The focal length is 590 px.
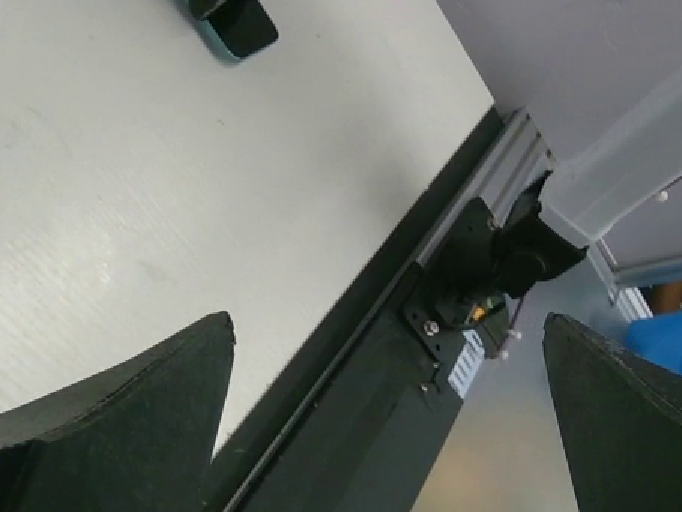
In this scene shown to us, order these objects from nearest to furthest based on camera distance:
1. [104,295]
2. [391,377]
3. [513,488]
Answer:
[104,295] → [391,377] → [513,488]

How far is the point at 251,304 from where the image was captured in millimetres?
438

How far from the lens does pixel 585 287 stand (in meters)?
0.780

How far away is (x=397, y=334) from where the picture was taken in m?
0.522

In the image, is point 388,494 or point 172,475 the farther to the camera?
point 388,494

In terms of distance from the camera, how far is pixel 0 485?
65 millimetres

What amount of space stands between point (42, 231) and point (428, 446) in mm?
346

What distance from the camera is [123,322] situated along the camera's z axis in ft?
1.232

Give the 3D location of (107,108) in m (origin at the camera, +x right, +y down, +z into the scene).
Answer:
(-0.153, -0.097, 0.400)

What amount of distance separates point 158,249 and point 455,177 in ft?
1.178

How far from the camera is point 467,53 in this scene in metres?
0.770

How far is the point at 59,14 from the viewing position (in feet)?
1.293

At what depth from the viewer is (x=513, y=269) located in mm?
501

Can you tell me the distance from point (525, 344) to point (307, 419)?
0.315 meters

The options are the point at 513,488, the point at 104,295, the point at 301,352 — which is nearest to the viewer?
the point at 104,295

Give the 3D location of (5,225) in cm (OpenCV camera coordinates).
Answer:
(-18.8, -1.7, 34.6)

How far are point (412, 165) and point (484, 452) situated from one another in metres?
0.293

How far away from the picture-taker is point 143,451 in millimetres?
99

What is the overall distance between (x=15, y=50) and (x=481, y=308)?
432 millimetres

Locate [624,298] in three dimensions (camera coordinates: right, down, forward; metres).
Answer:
(0.427, 0.064, 0.853)

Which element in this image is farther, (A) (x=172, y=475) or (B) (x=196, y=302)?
(B) (x=196, y=302)

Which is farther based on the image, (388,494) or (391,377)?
(391,377)

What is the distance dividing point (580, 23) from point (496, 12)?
0.104m
